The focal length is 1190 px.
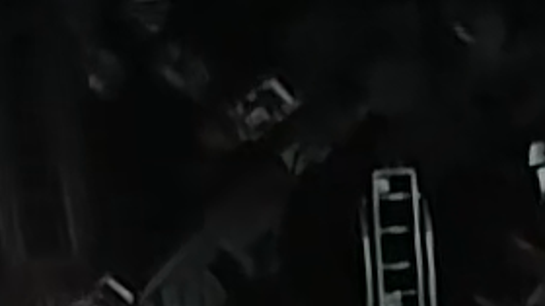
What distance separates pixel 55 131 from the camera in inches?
10.38

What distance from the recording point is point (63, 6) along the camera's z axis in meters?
0.267

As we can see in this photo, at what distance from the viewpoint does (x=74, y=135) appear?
0.265 m

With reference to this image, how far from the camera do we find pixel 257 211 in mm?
306

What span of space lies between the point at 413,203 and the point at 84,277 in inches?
3.98

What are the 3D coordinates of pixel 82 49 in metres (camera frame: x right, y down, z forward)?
(-0.043, -0.023, 0.270)

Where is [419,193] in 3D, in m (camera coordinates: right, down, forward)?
(0.039, 0.011, 0.320)

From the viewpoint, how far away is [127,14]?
283 millimetres

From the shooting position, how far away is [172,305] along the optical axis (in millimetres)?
281

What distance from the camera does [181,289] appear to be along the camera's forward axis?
284mm

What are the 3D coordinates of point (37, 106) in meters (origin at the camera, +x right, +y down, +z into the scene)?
(-0.052, -0.010, 0.265)

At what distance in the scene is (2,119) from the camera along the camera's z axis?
26.2 cm

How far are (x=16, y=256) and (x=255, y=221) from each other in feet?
0.236

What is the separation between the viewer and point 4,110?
0.862ft

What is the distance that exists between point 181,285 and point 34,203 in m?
0.046
